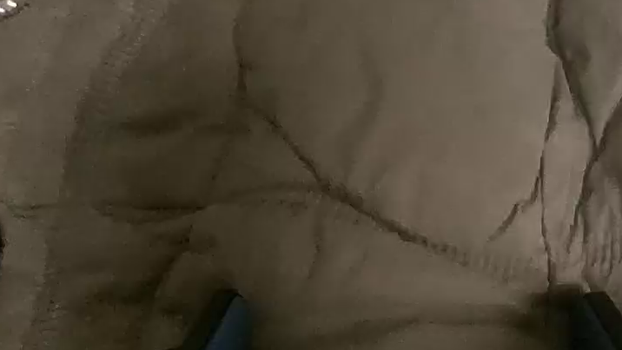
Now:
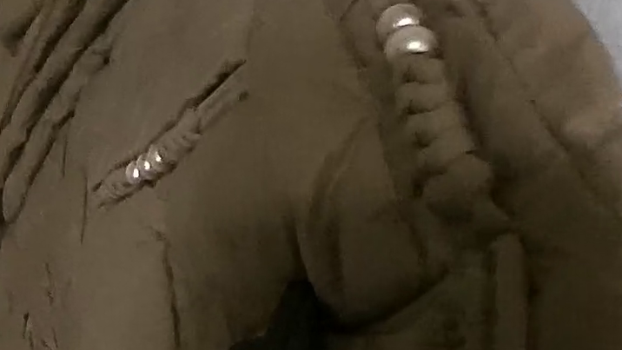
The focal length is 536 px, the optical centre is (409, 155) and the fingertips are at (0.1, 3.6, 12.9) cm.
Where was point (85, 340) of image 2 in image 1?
[249, 44]
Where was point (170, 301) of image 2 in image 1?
[545, 129]
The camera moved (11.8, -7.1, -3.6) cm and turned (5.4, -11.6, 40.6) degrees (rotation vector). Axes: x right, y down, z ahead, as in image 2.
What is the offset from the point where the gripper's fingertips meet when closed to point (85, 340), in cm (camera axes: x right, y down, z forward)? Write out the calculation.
Match in image 1: (249, 44)
Lens distortion: too large to triangulate
Depth by eye ~ 18.7 cm
Right of the camera ~ -13.8 cm
Down from the camera ~ 7.8 cm
From the fingertips = (right, down, depth) - fingertips = (-13.8, 7.8, 18.7) - (0.1, 3.6, 12.9) = (-13.9, 4.2, 5.8) cm
Between the fingers? no
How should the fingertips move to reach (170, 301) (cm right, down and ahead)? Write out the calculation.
Match in image 1: (545, 129)
Lens distortion: large, but it has little effect on this depth
With the camera's turn undone = (545, 129) rotated by (-5.4, 11.6, -40.6) degrees = (621, 50)
Parallax in x = 621 - 170 = 451 px
Pixels from centre = 621 - 409 = 212 px
Depth = (focal length * move right - pixels from centre * move ahead) / parallax = (536 * 11.8 - 212 * (-3.6)) / 451 = (6324.8 - (-763.2)) / 451 = 7088 / 451 = 15.7 cm
Right of the camera ~ -7.8 cm
Down from the camera ~ 4.8 cm
From the fingertips = (right, down, depth) - fingertips = (-7.8, 4.8, 15.7) - (0.1, 3.6, 12.9) = (-7.9, 1.2, 2.8) cm
Between the fingers? no
